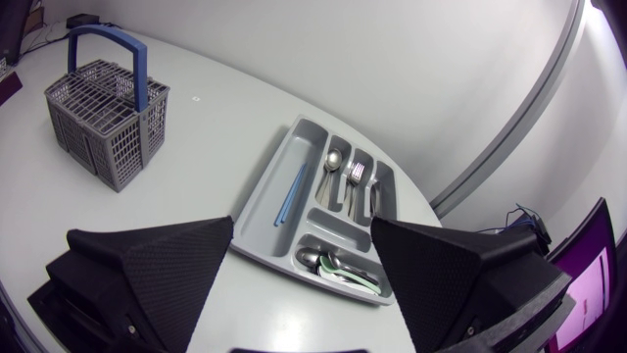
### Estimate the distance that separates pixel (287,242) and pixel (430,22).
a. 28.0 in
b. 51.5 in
a. 28.0 in

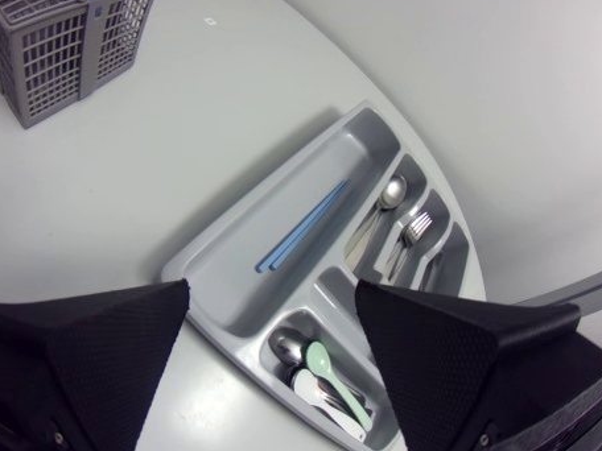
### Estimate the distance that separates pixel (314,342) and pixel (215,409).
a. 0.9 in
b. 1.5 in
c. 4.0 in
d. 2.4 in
c. 4.0 in

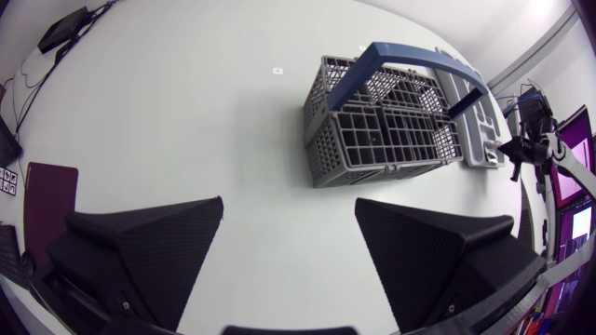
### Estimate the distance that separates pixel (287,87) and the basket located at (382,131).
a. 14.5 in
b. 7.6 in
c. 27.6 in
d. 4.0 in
b. 7.6 in

